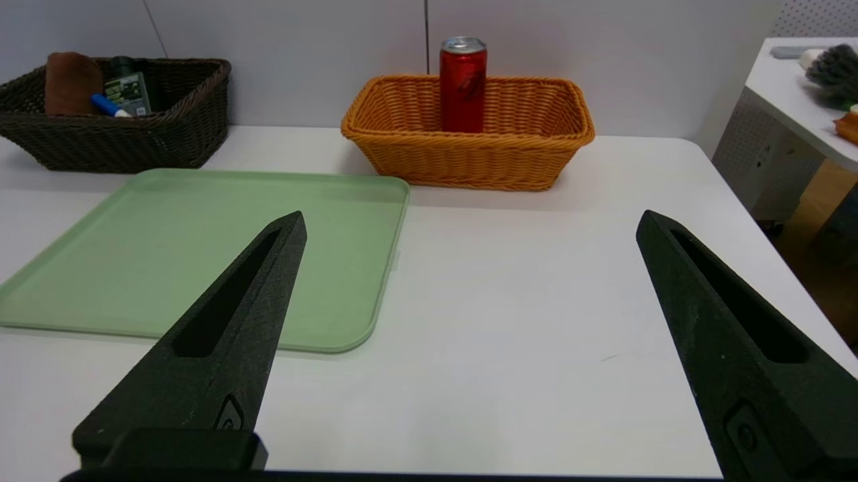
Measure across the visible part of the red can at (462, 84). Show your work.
True size ≈ 5.4 cm
Opposite edges: (440, 84), (485, 85)
Size in the image = √((485 − 440)² + (85 − 84)²) = 45 px
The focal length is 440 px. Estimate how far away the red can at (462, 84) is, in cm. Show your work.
Depth = focal length × true size ÷ size in the image = 440 × 5.4 ÷ 45 = 52.8 cm
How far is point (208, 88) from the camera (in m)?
0.59
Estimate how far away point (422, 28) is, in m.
0.60
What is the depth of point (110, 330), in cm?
39.3
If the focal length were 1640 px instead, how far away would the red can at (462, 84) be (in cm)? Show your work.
Depth = focal length × true size ÷ size in the image = 1640 × 5.4 ÷ 45 = 196.8 cm
